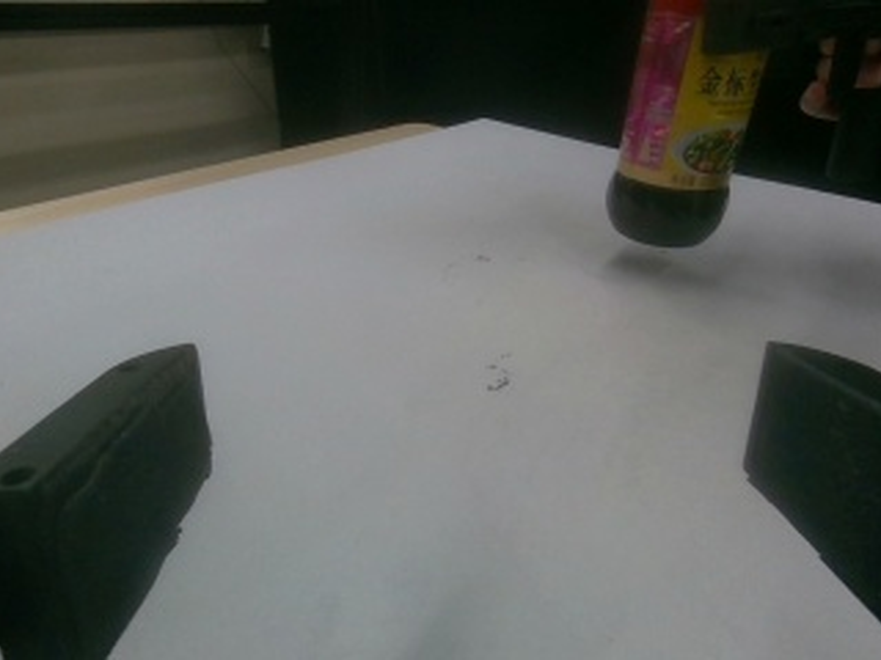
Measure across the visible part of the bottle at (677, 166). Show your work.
Physical size ≈ 9.9 cm
Endpoints: (660, 246), (702, 53)
Size in the image = √((702 − 660)² + (246 − 53)²) = 198 px
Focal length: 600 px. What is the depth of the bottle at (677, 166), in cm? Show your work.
Distance = focal length × physical size ÷ size in the image = 600 × 9.9 ÷ 198 = 30.0 cm
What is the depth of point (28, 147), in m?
1.320
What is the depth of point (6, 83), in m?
1.246
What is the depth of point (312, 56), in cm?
138.9
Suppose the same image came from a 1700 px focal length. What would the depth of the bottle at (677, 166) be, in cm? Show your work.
Distance = focal length × physical size ÷ size in the image = 1700 × 9.9 ÷ 198 = 85.0 cm
